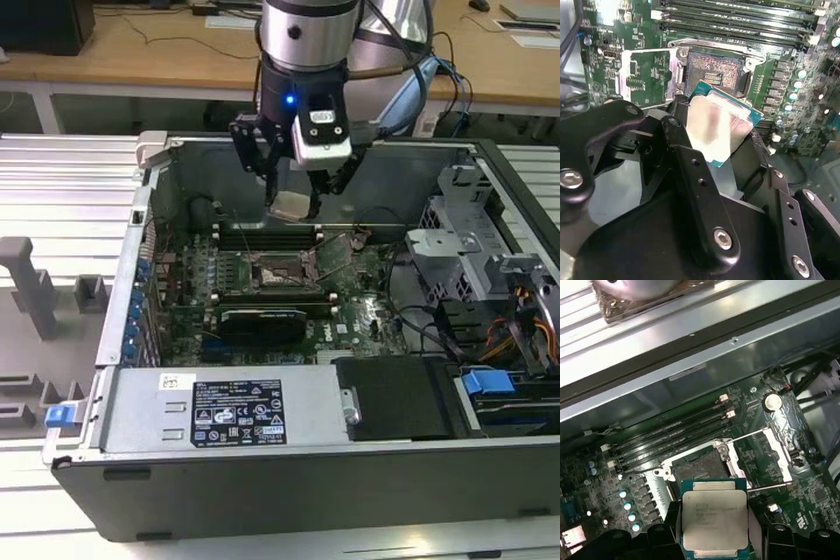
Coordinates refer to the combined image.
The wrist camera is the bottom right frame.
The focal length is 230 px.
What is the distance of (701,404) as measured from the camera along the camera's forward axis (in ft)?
0.920

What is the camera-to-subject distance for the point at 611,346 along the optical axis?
31.6 cm

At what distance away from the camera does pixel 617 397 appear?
0.133 m

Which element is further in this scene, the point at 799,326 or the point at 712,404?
the point at 712,404

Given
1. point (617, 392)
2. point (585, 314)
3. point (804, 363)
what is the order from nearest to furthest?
point (617, 392) < point (804, 363) < point (585, 314)

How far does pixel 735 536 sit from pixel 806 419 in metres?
0.199

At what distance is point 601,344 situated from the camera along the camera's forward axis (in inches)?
12.47

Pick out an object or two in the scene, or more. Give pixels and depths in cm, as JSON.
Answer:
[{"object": "cpu", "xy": [714, 519], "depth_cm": 14.9}]

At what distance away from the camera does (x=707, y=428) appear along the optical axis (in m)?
0.278

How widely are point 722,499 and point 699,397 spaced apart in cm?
15.3

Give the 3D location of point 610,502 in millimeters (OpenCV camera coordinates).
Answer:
(-106, 98, 273)

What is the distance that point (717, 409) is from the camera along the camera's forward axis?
276 millimetres

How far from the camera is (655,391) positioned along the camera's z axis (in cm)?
19.1

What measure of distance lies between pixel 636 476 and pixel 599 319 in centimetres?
22.2

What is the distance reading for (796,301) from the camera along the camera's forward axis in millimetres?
136

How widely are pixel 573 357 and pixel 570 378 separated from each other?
29 mm

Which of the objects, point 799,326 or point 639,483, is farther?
point 639,483

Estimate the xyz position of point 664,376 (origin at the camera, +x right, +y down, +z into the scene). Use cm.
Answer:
(-2.1, -2.5, 13.4)
